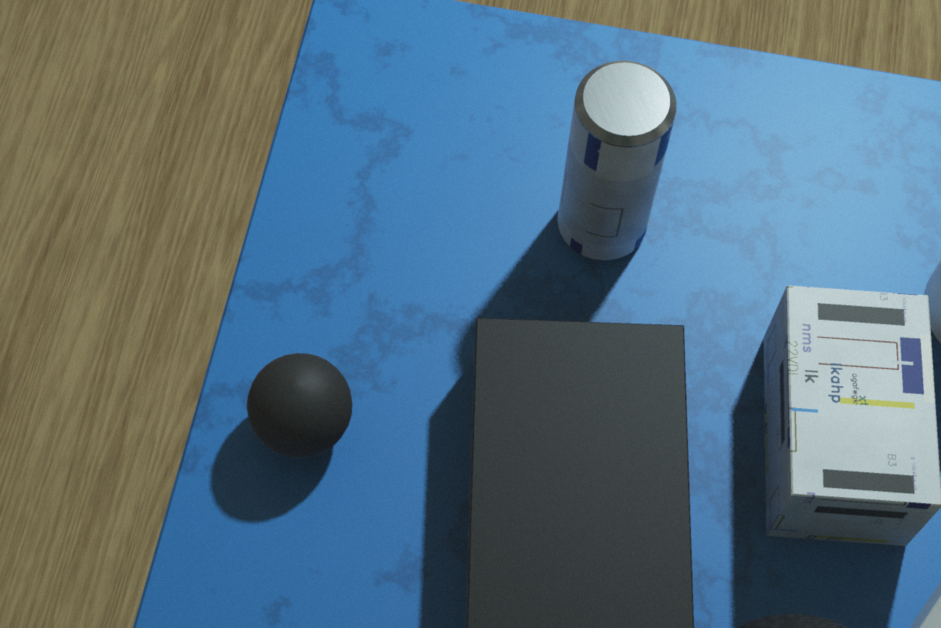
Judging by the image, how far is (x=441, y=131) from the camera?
957 mm

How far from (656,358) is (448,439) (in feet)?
0.411

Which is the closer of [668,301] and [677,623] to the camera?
[677,623]

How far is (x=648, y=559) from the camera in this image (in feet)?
2.581

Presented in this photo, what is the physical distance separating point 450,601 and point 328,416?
11.7 centimetres

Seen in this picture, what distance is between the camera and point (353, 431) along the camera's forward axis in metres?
0.871

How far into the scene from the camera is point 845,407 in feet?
2.657

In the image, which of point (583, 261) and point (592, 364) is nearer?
point (592, 364)

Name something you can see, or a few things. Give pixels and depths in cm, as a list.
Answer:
- box (850, 417): 80.7 cm

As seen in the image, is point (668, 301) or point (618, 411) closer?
point (618, 411)

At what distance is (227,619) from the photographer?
82.3 cm

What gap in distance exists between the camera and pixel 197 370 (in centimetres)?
179.9

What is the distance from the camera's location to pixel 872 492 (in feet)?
2.592

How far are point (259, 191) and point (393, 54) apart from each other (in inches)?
4.98

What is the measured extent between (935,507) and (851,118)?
28.2 cm

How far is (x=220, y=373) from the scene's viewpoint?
88.5 cm

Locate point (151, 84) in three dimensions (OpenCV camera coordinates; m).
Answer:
(-0.401, -0.288, 1.967)

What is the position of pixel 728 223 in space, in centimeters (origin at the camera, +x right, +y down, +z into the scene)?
(15.4, -5.4, 93.3)
